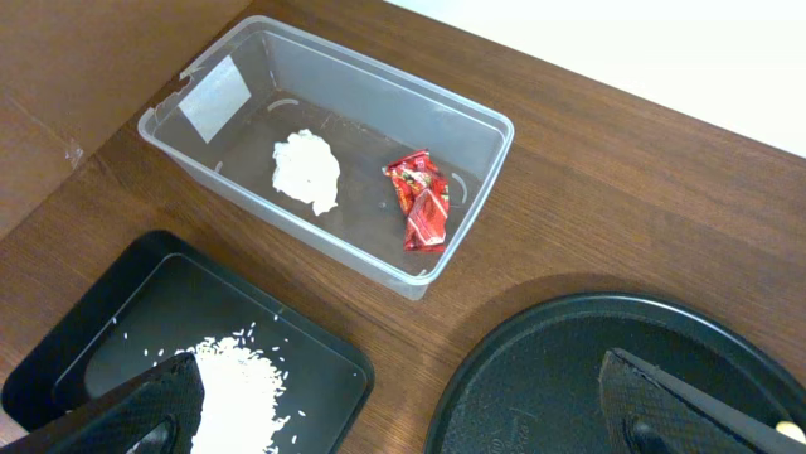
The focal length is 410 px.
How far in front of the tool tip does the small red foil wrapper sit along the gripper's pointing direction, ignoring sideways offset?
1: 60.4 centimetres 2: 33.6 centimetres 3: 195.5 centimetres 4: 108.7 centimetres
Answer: 2
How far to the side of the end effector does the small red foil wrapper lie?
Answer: right by 1.4 centimetres
